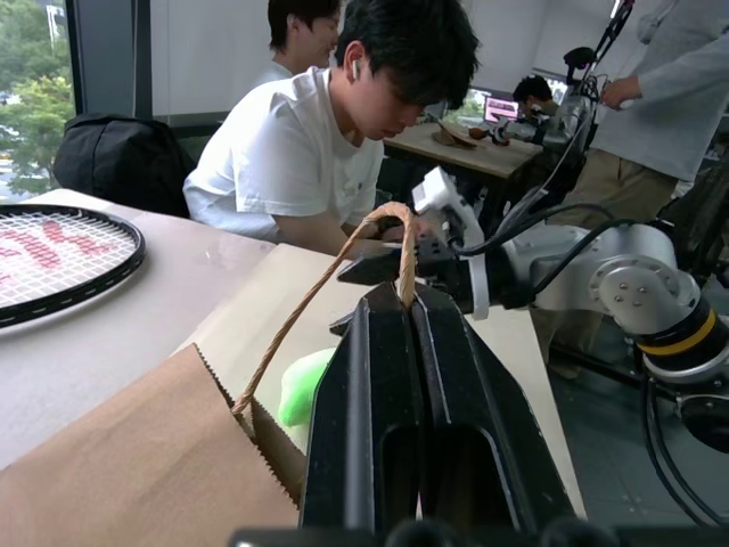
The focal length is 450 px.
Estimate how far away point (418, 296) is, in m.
0.087
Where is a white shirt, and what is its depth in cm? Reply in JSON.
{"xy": [279, 158], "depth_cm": 78.3}
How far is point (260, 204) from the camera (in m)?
0.808
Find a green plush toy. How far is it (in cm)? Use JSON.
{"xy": [300, 381], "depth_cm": 36.0}
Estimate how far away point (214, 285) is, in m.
0.563
